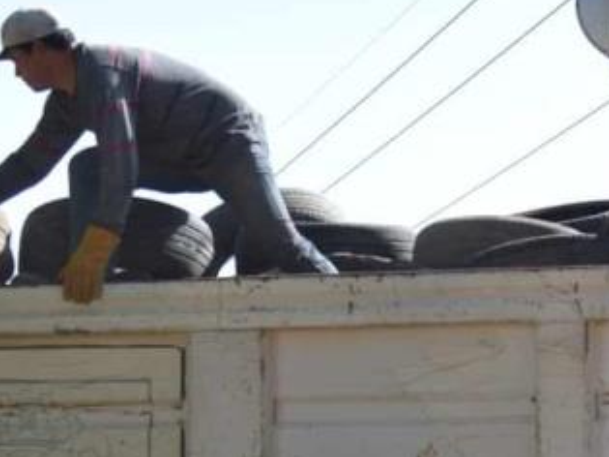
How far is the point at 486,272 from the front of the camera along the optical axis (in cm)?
601

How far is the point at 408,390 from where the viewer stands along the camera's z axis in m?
6.07

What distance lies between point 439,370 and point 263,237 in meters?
1.13

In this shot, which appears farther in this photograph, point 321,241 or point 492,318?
point 321,241

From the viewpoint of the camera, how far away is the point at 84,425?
21.0 feet

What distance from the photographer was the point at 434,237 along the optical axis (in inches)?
268

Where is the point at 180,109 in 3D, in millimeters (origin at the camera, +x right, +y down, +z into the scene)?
(-373, -360, 7077)

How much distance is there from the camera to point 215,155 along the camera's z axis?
7.13 metres

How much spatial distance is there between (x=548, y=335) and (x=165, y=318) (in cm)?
108

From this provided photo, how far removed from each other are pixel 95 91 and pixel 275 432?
1266 mm

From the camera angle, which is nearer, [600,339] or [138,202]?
[600,339]

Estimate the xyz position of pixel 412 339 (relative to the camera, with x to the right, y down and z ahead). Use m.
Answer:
(0.28, 0.29, 6.08)

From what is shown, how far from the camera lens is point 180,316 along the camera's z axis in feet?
20.7

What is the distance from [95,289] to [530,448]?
1.31 metres

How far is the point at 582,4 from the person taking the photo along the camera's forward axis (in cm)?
1081

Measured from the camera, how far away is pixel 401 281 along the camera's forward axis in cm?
608

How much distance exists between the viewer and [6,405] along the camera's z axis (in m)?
6.50

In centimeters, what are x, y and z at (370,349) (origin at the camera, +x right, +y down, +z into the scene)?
(17, 32, 613)

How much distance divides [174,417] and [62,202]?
3.54 ft

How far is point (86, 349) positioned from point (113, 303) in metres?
0.15

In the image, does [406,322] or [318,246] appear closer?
[406,322]
